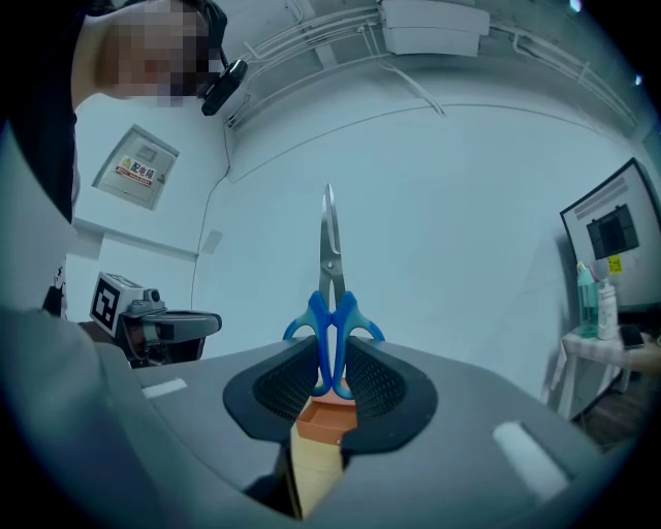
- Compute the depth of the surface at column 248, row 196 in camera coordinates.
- The estimated depth of the surface at column 248, row 196 from the camera is 1010 mm.
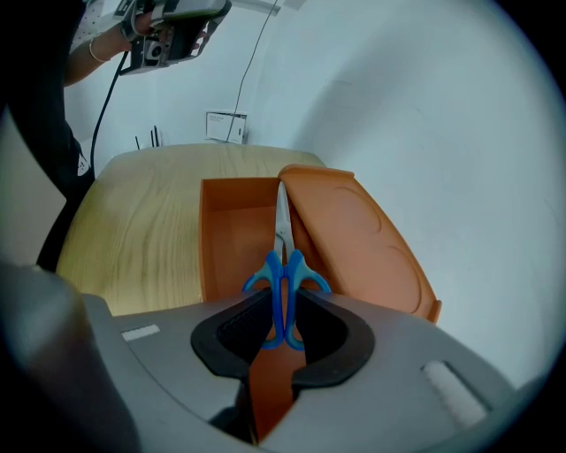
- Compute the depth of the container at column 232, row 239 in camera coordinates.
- The estimated depth of the container at column 232, row 239 from the camera is 158 mm.
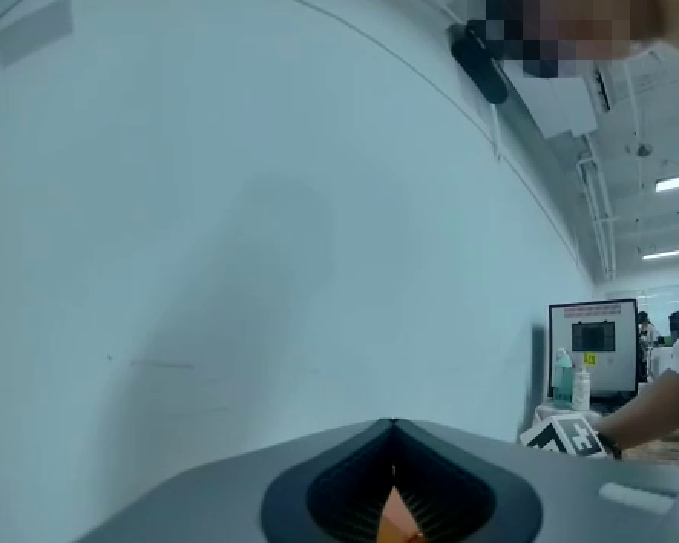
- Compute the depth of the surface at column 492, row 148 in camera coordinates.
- The estimated depth of the surface at column 492, row 148 from the camera is 1059 mm.
